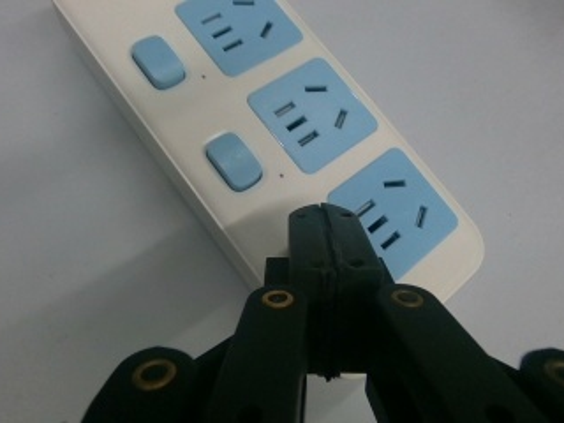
Query: What's the distance to the power strip near x=281, y=133 from the camera position?
Result: about 5 in
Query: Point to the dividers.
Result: The camera can't see the dividers from here.
